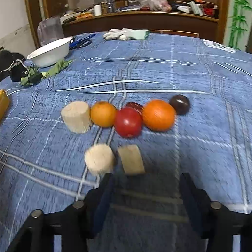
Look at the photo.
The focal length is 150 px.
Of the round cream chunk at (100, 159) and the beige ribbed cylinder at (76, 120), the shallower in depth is the round cream chunk.
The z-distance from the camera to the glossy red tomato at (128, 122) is 148mm.
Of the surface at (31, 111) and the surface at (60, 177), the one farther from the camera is the surface at (31, 111).
